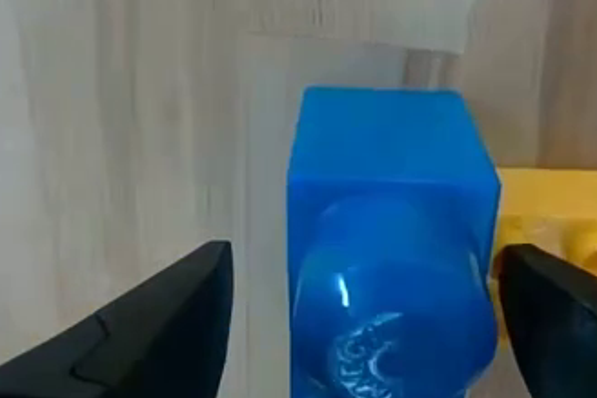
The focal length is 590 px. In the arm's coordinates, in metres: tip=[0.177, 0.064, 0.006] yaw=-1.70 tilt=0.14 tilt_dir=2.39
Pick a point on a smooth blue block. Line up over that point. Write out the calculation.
Smooth blue block: at (394, 188)
Spot straight below the gripper: (377, 271)
Gap right in the picture ≈ 0.002 m
Gap up in the picture ≈ 0.025 m
Picture right, in the arm's axes = (cos(yaw), sin(yaw)) = (cos(-1.70), sin(-1.70)) = (-0.129, -0.992)
Picture up, in the arm's axes = (-sin(yaw), cos(yaw)) = (0.992, -0.129)
Move = gap right * picture right + gap up * picture up = 0.002 * (-0.129, -0.992) + 0.025 * (0.992, -0.129) = (0.025, -0.005) m
Goal = tip + move = (0.177, 0.064) + (0.025, -0.005) = (0.202, 0.059) m
Length of the move = sqrt(0.025^2 + (-0.005)^2) = 0.025 m
Lined up to begin with (within 0.02 m)? 0.025 >= 0.02, so no
